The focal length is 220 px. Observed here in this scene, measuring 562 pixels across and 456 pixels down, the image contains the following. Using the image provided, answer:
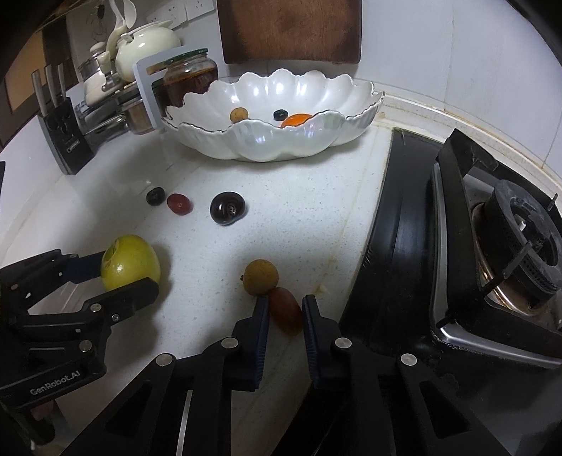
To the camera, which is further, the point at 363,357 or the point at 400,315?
the point at 400,315

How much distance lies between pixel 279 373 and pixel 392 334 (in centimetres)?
7.0

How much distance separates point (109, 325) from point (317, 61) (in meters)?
0.450

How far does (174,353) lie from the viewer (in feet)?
0.371

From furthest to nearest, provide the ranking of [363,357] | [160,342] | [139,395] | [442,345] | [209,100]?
[209,100] → [160,342] → [442,345] → [363,357] → [139,395]

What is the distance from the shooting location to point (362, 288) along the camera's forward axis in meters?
0.130

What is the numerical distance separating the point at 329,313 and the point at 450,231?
10.1cm

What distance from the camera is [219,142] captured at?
180mm

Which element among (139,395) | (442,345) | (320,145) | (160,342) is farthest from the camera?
(320,145)

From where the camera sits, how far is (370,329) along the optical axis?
111 mm

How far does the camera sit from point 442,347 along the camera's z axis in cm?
9.3

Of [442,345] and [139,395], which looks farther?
[442,345]

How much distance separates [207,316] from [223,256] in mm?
48

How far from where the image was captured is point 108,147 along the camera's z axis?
0.424 m

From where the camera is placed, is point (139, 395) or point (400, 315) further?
point (400, 315)

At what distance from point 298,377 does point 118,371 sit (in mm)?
131

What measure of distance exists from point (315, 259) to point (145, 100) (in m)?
0.409

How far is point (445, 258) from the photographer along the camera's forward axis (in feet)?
0.392

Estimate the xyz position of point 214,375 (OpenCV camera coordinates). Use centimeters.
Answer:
(-2.1, 4.6, 5.6)

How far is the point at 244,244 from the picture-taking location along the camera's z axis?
0.166 metres

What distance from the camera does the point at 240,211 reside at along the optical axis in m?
0.173

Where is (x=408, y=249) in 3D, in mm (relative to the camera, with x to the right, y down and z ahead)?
(96, 15, 145)

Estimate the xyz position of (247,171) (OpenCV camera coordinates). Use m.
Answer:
(-0.037, -0.061, 0.230)
